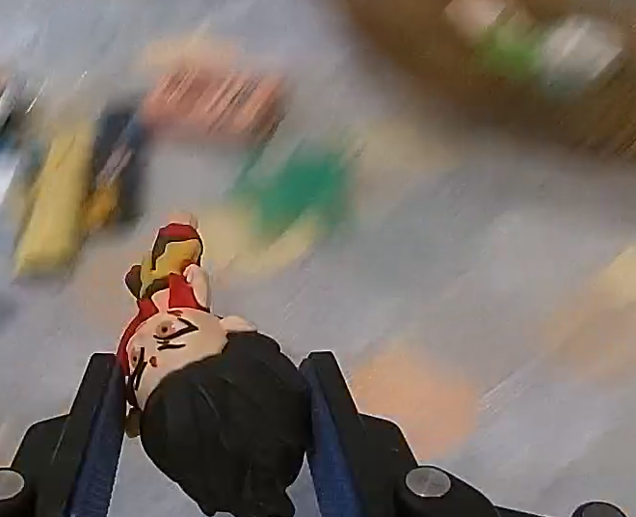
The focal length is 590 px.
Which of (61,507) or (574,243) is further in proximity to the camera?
(574,243)

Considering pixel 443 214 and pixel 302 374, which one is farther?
pixel 443 214

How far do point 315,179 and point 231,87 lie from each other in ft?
0.208

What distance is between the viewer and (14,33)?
317 mm

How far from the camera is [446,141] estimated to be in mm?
273

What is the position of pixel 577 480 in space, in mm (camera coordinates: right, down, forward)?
(87, 72, 172)

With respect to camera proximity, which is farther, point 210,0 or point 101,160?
point 210,0

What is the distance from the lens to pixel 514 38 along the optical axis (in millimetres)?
318

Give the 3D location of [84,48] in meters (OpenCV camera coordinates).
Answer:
(-0.136, -0.125, 0.317)

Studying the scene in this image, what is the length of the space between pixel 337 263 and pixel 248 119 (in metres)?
0.079

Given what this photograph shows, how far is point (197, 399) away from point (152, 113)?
186mm

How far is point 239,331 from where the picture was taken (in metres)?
0.119

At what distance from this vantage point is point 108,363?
0.112 metres

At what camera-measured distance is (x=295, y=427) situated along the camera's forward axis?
109 mm

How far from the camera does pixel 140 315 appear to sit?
0.125 m

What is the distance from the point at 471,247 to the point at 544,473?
9.5cm

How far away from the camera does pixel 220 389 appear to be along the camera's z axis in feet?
0.361

